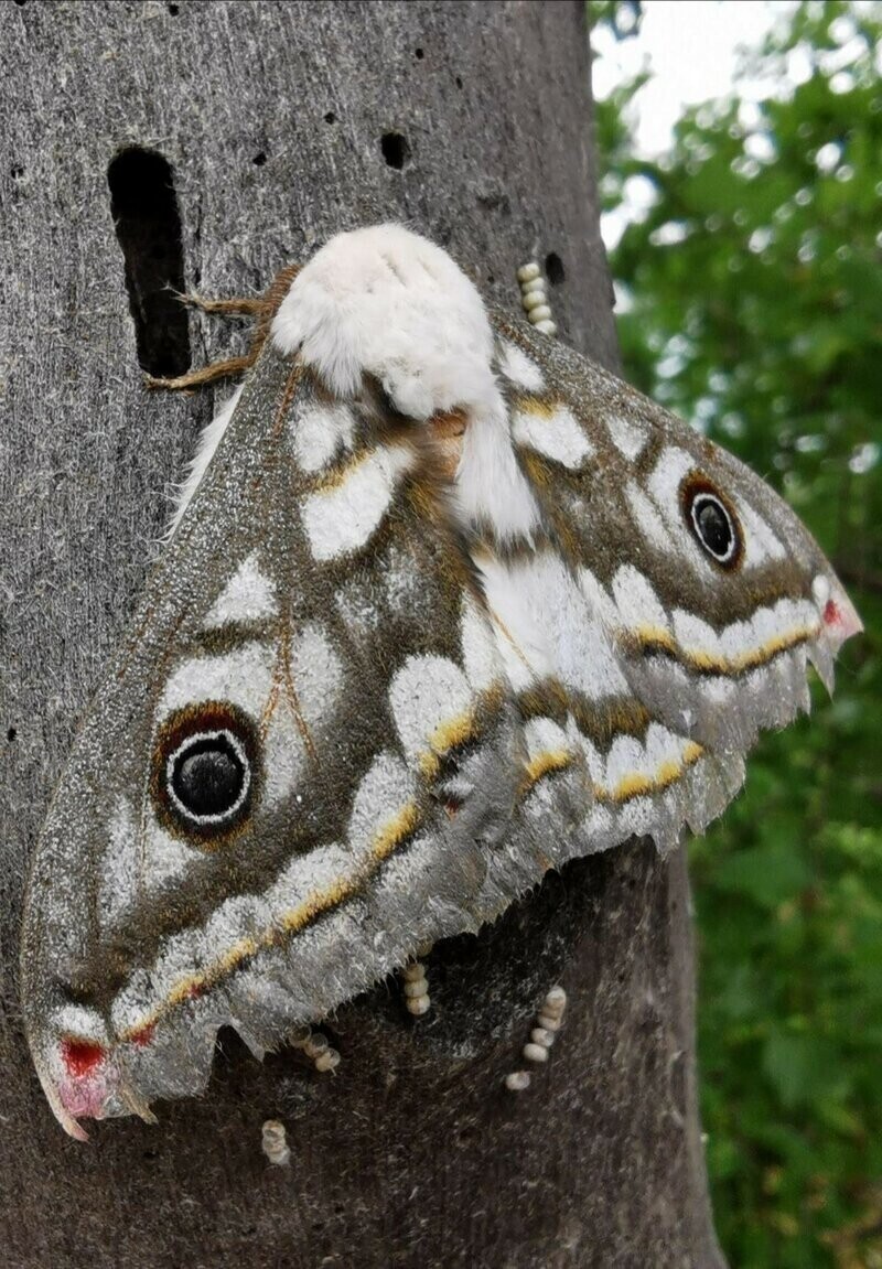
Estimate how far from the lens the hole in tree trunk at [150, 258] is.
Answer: 157 mm.
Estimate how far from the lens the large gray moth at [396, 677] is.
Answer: 138 mm.
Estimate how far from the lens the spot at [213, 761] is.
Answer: 135 mm.
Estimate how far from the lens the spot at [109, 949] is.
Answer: 131 mm.
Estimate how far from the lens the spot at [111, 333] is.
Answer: 148 mm.
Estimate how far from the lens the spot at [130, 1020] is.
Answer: 130 mm.
